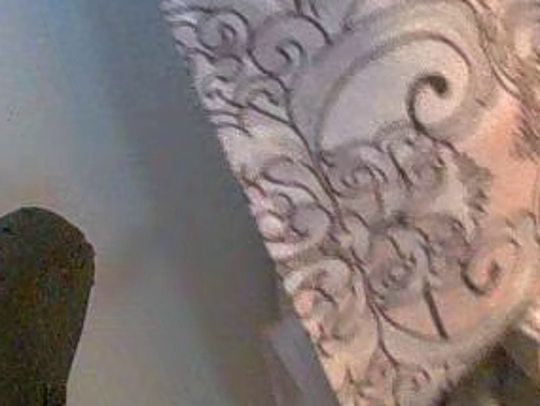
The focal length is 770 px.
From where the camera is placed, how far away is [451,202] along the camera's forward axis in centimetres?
27.7

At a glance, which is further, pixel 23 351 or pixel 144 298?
pixel 144 298

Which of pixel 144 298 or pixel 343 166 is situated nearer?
pixel 343 166

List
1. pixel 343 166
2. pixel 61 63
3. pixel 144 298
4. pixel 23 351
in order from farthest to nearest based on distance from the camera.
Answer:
pixel 144 298
pixel 61 63
pixel 343 166
pixel 23 351

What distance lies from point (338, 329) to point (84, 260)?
0.205 meters

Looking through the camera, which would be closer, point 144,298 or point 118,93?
point 118,93

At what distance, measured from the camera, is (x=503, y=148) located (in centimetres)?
30.1

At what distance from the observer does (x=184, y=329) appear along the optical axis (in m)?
0.569

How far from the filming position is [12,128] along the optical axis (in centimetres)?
41.8

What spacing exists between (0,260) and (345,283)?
209mm

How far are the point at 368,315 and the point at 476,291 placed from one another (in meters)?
0.044

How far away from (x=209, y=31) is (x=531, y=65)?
0.451 feet

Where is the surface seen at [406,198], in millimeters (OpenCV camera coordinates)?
(48, -1, 267)

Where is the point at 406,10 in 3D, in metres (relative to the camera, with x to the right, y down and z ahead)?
(0.045, -0.063, 0.250)

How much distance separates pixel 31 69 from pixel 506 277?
0.259 m

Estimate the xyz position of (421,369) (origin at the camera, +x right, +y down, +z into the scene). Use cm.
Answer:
(6.0, 6.6, 30.4)

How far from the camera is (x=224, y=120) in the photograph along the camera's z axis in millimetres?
260

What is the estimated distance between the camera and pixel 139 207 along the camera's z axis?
18.86 inches

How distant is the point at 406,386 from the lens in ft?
1.008

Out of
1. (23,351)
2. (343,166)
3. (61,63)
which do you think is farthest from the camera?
(61,63)

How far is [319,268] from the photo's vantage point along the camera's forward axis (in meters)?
0.282

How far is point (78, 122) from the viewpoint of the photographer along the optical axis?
1.407 feet

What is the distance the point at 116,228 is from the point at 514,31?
0.923 feet
